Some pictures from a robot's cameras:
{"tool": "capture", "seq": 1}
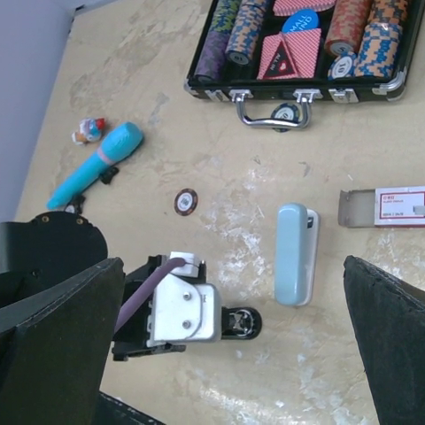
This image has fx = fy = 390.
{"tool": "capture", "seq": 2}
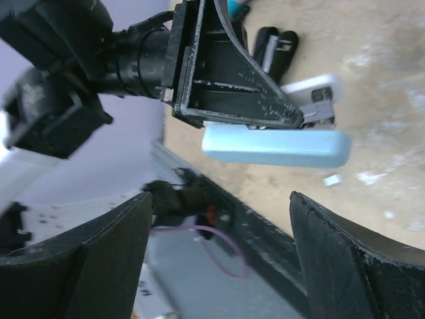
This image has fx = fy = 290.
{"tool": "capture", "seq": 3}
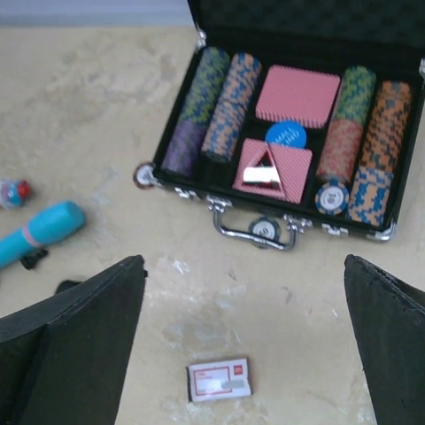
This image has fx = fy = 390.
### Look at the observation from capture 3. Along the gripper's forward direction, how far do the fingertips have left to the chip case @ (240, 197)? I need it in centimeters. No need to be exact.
24 centimeters

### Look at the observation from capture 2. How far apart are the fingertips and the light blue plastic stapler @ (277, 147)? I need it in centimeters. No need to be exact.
7 centimeters

